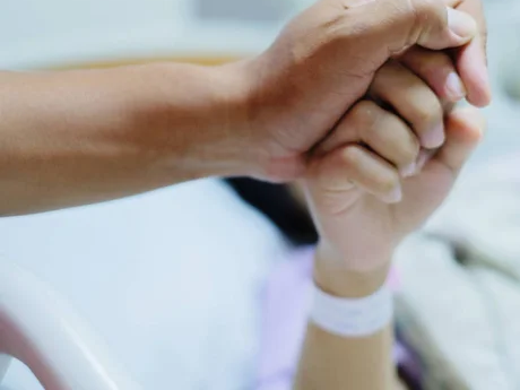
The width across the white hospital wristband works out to 1.0 inches.
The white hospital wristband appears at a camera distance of 32.5 inches.
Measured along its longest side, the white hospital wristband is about 2.2 inches.
